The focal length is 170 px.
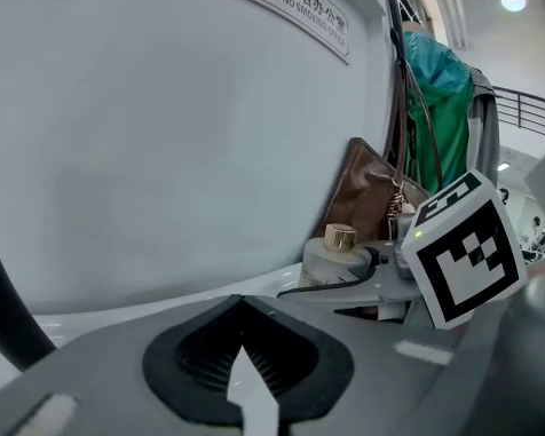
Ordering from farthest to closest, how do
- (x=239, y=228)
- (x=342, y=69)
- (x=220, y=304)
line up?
1. (x=342, y=69)
2. (x=239, y=228)
3. (x=220, y=304)

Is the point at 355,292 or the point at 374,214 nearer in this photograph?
the point at 355,292

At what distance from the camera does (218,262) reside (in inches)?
8.16

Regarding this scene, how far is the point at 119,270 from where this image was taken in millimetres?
130

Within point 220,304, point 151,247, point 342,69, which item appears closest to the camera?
point 220,304

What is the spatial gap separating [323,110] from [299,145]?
76 millimetres

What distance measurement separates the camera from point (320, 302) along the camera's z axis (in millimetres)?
139

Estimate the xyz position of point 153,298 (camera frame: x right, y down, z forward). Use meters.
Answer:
(-0.136, 0.098, 0.163)

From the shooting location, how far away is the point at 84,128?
0.078 metres

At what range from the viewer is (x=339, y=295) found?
0.134 meters

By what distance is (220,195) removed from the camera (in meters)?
0.180

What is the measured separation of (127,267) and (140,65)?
195 millimetres

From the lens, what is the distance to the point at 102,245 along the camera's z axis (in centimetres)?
11.4

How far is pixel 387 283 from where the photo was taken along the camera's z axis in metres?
0.124

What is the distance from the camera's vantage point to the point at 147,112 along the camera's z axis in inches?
4.25

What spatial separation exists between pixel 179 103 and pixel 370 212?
31.1 centimetres

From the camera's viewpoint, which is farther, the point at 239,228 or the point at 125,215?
the point at 239,228

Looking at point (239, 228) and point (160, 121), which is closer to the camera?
point (160, 121)

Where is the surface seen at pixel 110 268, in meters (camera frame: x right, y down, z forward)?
(-0.159, 0.053, 0.123)

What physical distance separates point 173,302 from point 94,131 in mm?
186

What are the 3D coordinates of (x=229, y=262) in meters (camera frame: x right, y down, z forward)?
(-0.055, 0.060, 0.219)

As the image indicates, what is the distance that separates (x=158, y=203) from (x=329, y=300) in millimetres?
174

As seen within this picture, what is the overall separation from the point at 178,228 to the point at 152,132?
0.097 m
